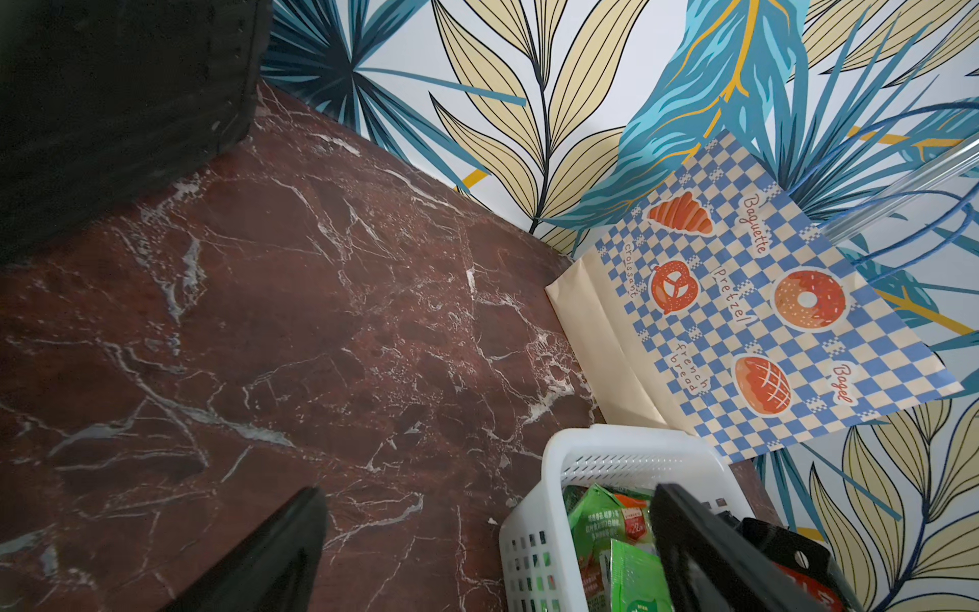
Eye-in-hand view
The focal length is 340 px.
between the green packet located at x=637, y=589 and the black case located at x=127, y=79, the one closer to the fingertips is the green packet.
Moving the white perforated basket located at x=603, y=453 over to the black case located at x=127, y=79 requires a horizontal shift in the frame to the left.
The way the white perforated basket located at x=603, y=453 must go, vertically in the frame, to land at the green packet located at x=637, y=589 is down.
